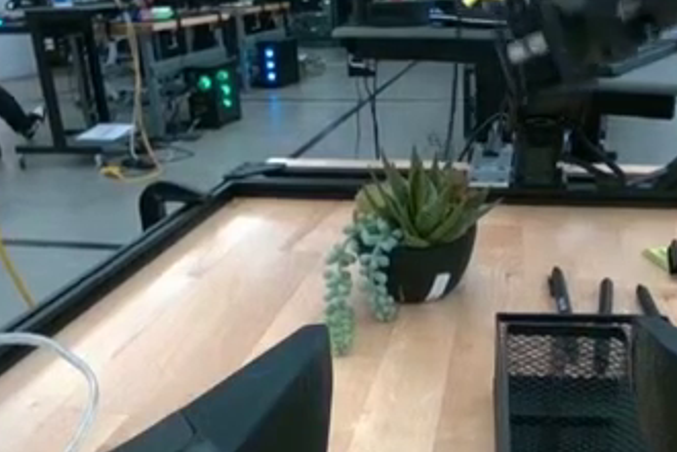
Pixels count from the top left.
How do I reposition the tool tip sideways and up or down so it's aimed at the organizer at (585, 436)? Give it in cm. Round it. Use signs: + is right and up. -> 9, -18
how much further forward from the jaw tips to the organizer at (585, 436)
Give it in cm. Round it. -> 21
